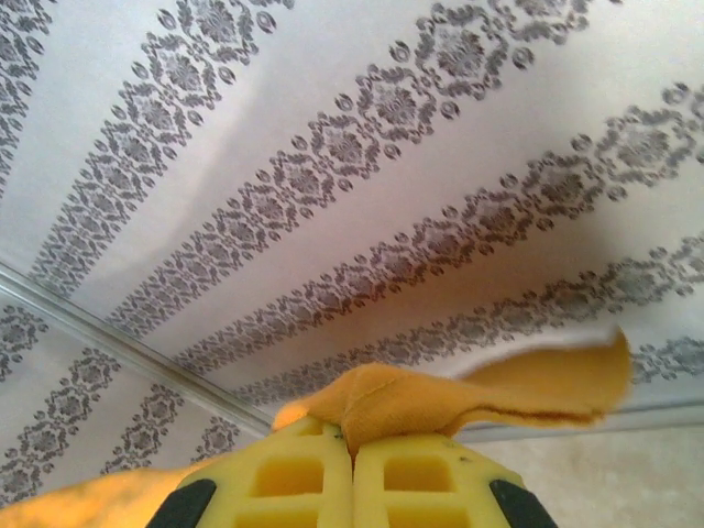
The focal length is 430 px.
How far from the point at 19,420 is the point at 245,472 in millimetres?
797

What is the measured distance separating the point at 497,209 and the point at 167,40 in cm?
30.2

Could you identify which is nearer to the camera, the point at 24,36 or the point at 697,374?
the point at 24,36

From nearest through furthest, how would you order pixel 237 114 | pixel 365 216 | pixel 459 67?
pixel 459 67 → pixel 237 114 → pixel 365 216

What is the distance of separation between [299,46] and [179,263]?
35.1cm

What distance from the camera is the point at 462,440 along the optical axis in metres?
0.681

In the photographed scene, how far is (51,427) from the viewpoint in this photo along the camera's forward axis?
0.682m

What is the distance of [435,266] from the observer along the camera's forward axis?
0.450m

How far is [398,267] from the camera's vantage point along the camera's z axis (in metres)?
0.466

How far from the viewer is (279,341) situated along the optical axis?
65.7 centimetres

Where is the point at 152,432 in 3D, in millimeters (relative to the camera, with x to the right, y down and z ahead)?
(-362, 297, 778)

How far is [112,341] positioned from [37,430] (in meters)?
0.171

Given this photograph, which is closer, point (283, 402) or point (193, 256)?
point (193, 256)

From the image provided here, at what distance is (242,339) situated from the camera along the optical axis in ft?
2.237

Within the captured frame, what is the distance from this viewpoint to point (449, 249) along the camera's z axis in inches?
16.79

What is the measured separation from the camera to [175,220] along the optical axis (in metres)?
0.501

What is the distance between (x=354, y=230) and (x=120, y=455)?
2.006 feet

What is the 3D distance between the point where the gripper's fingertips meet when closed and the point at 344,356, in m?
0.557

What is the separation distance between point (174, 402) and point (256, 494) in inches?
33.59

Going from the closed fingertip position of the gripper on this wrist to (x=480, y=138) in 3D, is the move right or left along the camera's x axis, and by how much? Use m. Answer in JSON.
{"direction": "right", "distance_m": 0.097}

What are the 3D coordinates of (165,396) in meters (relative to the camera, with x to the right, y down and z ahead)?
(-0.353, 0.242, 0.813)

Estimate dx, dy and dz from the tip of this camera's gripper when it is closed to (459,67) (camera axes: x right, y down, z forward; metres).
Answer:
(0.073, -0.173, 0.202)

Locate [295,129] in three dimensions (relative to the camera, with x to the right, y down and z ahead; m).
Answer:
(-0.048, -0.119, 0.368)

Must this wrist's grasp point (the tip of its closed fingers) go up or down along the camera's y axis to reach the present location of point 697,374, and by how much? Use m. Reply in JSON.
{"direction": "down", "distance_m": 0.079}

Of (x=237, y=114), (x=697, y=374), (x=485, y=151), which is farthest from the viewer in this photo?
(x=697, y=374)

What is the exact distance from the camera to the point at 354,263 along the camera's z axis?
47.9 cm

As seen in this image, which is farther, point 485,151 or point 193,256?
point 193,256
